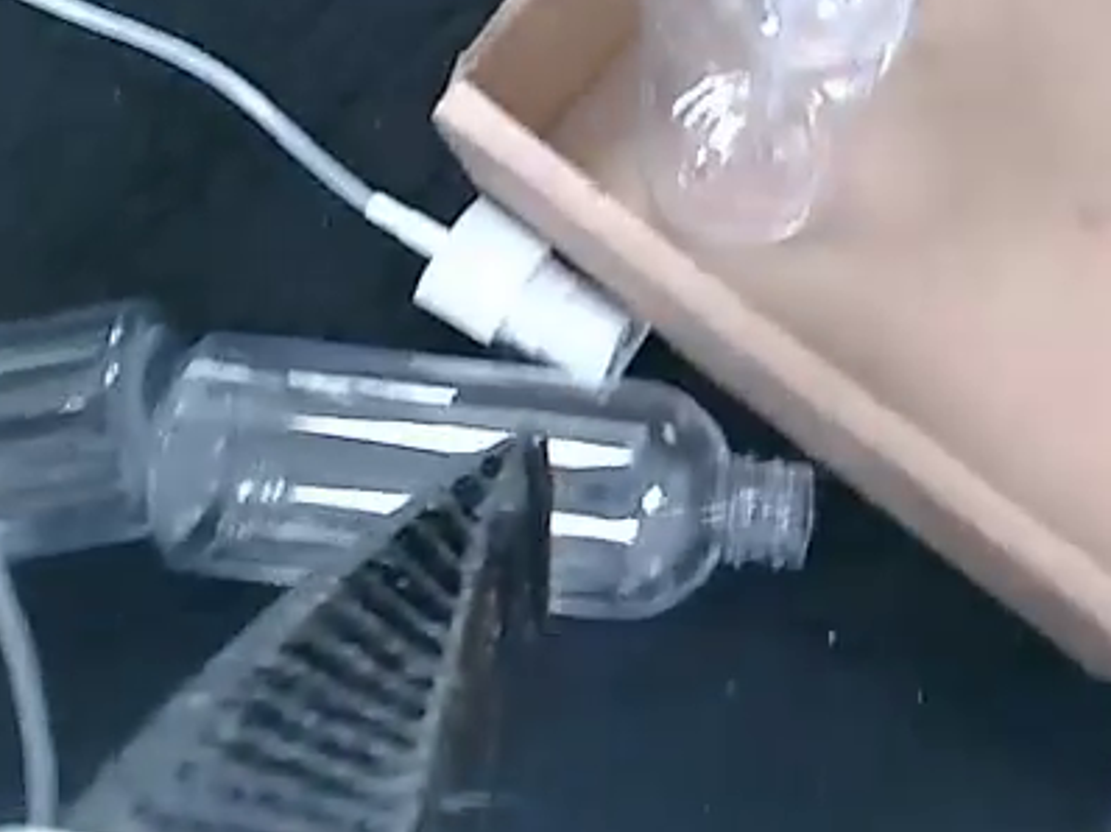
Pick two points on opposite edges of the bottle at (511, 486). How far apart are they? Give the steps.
Physical span ≈ 11.8 cm
Edges: (155, 446), (809, 520)
Apparent span = sqrt((809 - 155)^2 + (520 - 446)^2) = 658 px
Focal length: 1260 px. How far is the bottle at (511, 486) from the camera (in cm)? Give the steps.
Distance from the camera = focal length * physical span / apparent span = 1260 * 11.8 / 658 = 22.6 cm
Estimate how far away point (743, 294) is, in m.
0.252
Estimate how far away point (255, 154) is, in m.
0.260
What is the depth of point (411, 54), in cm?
26.5
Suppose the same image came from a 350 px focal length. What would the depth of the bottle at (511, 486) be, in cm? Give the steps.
Distance from the camera = focal length * physical span / apparent span = 350 * 11.8 / 658 = 6.3 cm
